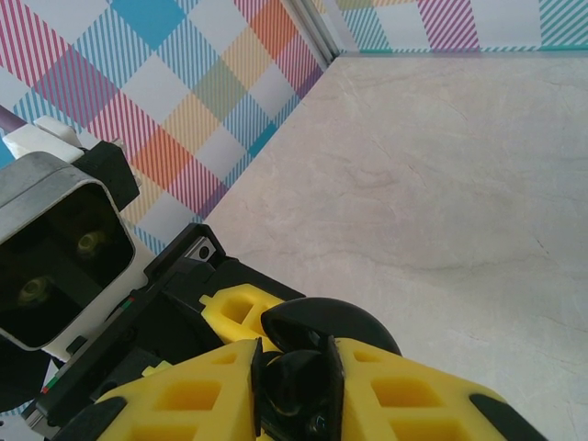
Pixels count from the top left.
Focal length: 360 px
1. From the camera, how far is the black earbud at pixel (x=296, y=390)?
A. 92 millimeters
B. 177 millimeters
A. 92 millimeters
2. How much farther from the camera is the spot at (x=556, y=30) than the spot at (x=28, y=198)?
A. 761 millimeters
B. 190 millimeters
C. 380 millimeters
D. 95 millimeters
C. 380 millimeters
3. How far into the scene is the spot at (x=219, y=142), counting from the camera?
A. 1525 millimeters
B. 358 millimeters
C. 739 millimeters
C. 739 millimeters
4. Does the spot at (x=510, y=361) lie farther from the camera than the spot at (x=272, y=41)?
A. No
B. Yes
A. No
